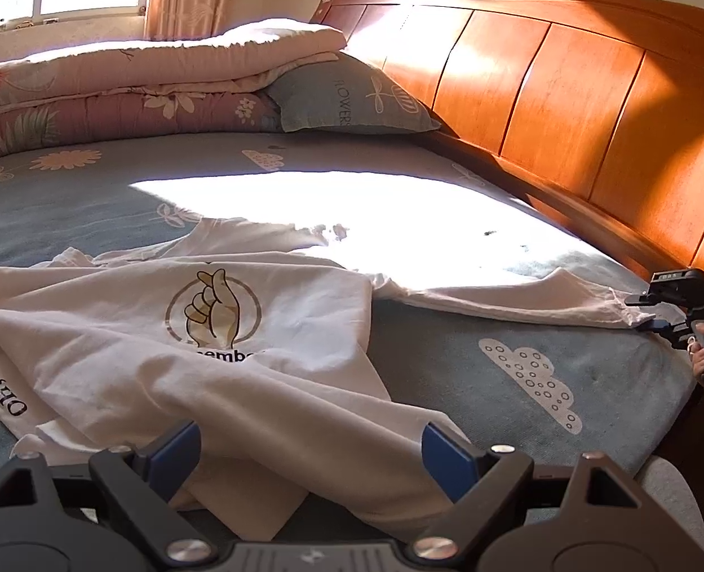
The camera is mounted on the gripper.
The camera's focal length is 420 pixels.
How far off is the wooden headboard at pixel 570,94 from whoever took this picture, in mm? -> roughly 782 millimeters
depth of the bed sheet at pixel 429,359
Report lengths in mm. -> roughly 367 millimeters
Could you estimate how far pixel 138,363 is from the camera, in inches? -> roughly 8.0 inches
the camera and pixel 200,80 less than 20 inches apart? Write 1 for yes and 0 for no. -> 0
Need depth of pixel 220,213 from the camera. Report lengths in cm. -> roughly 53.4 centimeters
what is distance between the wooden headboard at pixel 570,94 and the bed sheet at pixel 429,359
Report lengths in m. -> roughly 0.773 meters
